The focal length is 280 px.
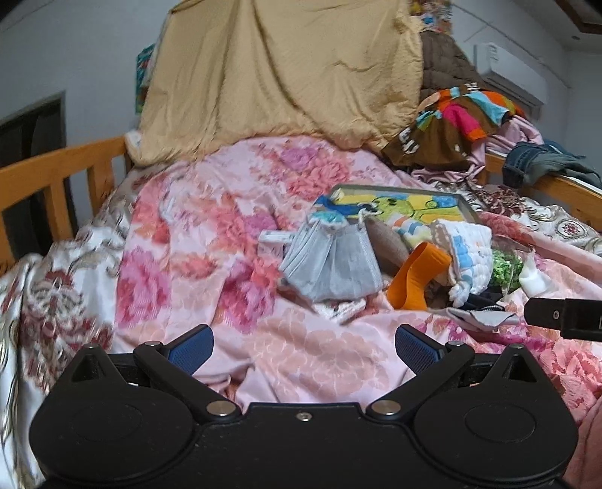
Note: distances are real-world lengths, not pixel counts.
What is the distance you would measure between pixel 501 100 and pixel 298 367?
1.104 meters

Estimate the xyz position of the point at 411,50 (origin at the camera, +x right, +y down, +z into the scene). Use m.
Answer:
(0.435, -0.850, 0.843)

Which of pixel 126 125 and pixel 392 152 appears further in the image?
pixel 126 125

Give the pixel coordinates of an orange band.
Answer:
[414,278]

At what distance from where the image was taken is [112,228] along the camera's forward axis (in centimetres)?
35.4

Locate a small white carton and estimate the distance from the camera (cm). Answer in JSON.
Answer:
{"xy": [275, 237], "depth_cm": 43.3}

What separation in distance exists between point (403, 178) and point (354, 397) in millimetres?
812

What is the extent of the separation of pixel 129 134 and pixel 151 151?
105 mm

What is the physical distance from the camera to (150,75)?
0.977 meters

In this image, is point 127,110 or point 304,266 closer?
point 304,266

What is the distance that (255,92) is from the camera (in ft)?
3.212

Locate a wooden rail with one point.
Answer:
(49, 181)

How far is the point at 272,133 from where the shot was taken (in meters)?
0.937

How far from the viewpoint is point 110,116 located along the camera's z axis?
42.65 inches

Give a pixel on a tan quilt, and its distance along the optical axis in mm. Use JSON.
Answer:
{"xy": [282, 75], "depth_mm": 1005}

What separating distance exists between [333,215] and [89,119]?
1500 mm

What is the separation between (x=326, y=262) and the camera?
316mm

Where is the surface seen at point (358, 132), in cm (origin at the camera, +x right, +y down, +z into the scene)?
(19.0, -44.9, 91.3)

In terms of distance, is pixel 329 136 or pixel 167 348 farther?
pixel 329 136

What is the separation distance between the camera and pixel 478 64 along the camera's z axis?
1295 millimetres

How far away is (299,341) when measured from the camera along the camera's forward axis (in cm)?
24.2

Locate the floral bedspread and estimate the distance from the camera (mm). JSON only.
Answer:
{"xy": [301, 350], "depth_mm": 240}

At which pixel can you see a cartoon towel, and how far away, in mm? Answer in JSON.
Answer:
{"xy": [473, 251], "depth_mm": 319}
